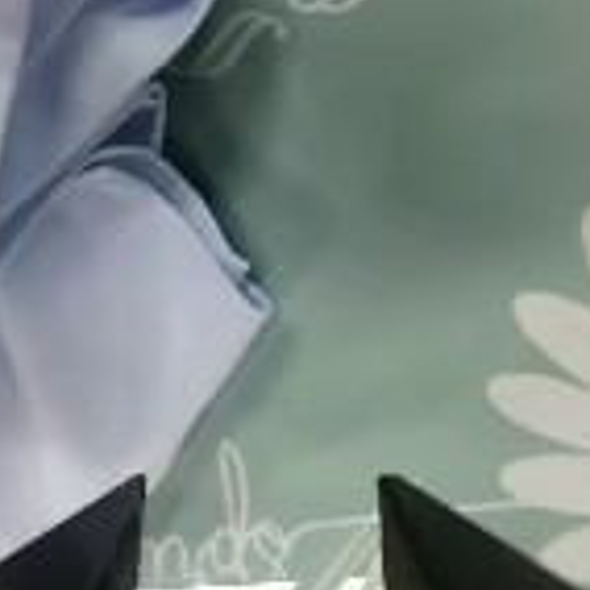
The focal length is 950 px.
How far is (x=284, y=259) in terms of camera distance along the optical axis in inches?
9.30

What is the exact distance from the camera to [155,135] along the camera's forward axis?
0.236 m

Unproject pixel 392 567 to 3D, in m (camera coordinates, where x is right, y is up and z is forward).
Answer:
(0.019, -0.053, 0.184)

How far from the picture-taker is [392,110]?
20.8 cm

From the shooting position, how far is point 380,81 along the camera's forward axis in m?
0.207

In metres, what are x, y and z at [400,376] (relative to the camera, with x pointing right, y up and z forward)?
(0.026, -0.020, 0.234)

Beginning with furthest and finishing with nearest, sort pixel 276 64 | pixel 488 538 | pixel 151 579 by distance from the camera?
1. pixel 151 579
2. pixel 276 64
3. pixel 488 538

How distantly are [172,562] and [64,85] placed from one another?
0.160 meters

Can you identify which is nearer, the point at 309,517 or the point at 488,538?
the point at 488,538

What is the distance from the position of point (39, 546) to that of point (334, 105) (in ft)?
0.379

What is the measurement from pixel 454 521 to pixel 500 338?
0.198 ft

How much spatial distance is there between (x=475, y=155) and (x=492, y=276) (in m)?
0.027

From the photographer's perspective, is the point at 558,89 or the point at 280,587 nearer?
the point at 558,89

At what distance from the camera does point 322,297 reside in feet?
0.773

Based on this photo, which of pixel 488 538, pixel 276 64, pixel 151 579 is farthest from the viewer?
pixel 151 579

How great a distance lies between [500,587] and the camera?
0.141m

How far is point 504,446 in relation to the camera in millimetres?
229

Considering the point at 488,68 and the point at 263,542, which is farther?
the point at 263,542

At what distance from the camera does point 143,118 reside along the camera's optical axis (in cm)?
23.4

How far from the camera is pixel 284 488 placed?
0.877 feet

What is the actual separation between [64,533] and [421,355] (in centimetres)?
10.3

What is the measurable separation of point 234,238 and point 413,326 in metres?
0.050

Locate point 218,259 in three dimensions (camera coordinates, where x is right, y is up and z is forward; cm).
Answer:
(-1.9, 0.9, 23.8)
